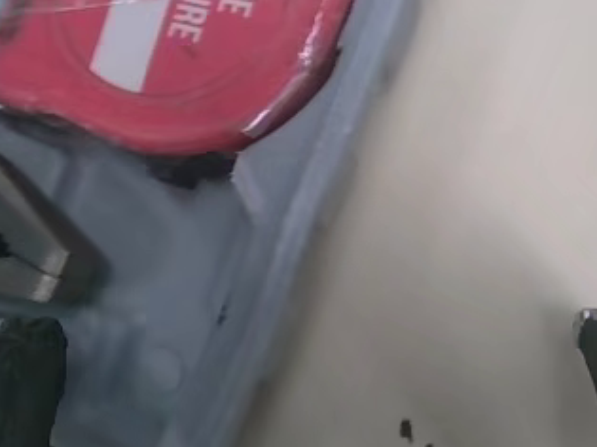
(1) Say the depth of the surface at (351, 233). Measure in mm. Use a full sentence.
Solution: Along the camera's viewing axis, the surface at (351, 233) is 122 mm out.
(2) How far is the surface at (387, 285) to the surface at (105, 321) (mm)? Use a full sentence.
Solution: The vector from the surface at (387, 285) to the surface at (105, 321) has a length of 47 mm.
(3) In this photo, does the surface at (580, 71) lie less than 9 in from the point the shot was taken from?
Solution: yes
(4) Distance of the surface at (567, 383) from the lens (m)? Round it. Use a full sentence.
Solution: The surface at (567, 383) has a depth from the camera of 0.11 m.
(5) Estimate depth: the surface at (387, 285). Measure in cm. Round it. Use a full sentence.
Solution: In this image, the depth of the surface at (387, 285) is roughly 12 cm.
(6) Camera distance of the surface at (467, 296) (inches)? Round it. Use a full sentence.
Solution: In camera coordinates, the surface at (467, 296) has a depth of 5 in.
